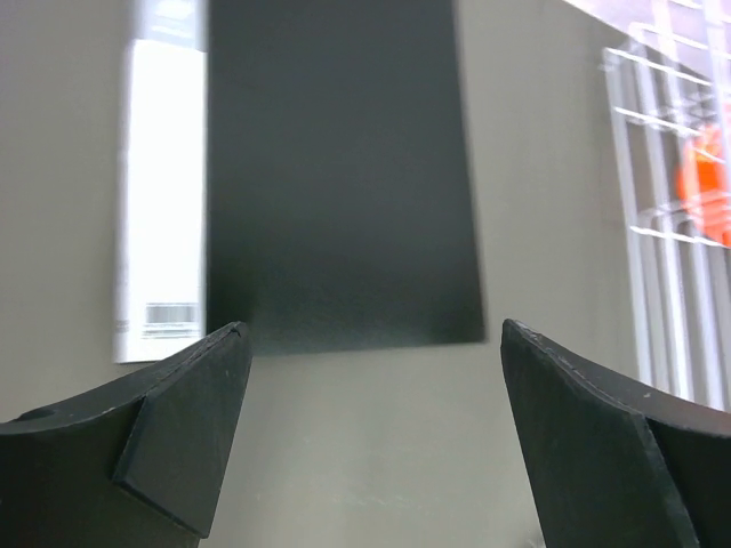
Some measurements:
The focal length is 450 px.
> From where this photo was taken, how far away is the black mat located at (x=343, y=171), in cm? Number only.
30.3
> What is the true 3D distance from the black mat located at (x=343, y=171) to the point at (x=203, y=131), in cm? Number only.
9.1
> closest to cam between the point at (x=599, y=88) and the point at (x=352, y=512)?
point at (x=352, y=512)
> Check which of the point at (x=544, y=477) and the point at (x=80, y=77) is farther from the camera.
point at (x=80, y=77)
